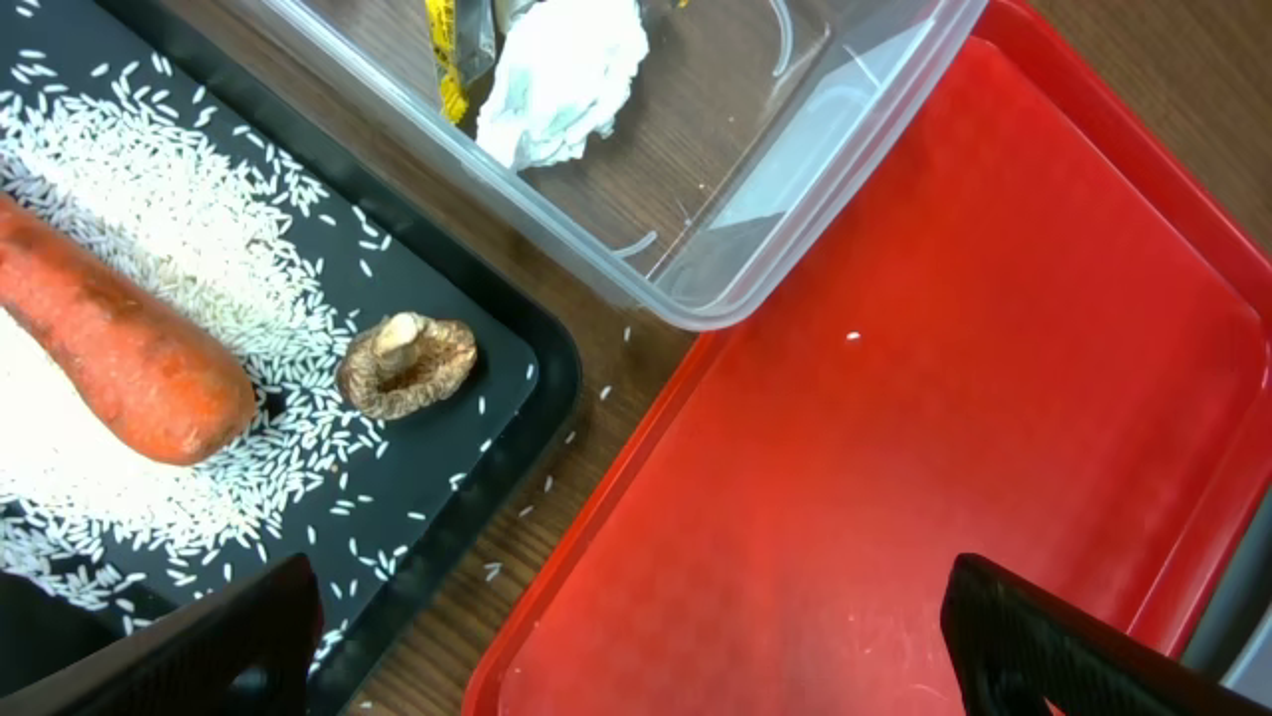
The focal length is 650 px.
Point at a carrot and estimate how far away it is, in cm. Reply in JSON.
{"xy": [161, 380], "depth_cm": 18.7}
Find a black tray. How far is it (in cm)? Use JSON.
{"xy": [452, 281], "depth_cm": 24.3}
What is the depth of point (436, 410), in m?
0.24
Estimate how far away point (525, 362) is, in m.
0.25
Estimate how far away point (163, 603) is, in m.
0.22
